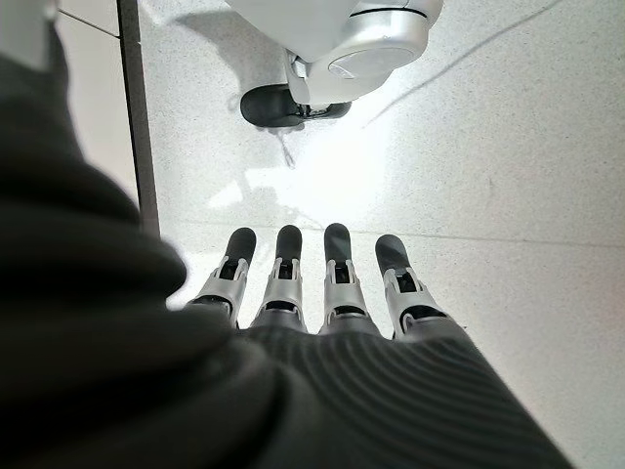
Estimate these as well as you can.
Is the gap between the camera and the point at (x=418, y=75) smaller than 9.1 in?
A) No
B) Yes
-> A
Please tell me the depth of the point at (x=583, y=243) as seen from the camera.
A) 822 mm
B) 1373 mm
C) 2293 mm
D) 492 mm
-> D
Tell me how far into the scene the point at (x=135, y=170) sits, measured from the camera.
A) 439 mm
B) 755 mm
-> A
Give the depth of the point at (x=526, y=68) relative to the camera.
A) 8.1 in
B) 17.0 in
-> B
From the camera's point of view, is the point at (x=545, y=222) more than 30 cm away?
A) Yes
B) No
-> A
